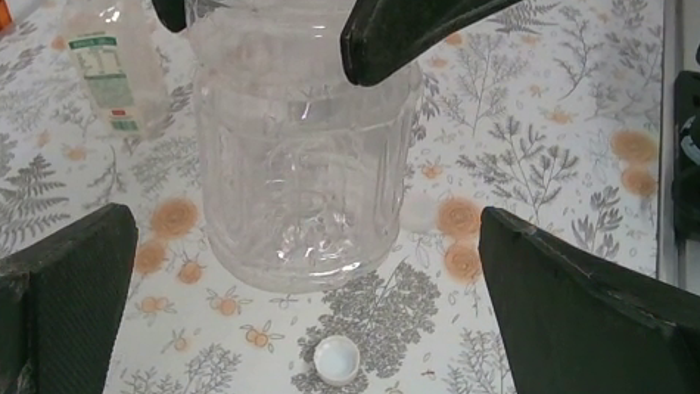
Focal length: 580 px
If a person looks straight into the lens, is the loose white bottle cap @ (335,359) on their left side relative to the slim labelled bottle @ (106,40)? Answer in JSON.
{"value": "yes"}

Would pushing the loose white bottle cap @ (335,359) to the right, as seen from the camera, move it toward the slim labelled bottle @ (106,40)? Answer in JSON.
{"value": "no"}

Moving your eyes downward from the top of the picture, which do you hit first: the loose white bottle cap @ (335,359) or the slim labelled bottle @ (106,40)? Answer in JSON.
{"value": "the slim labelled bottle"}

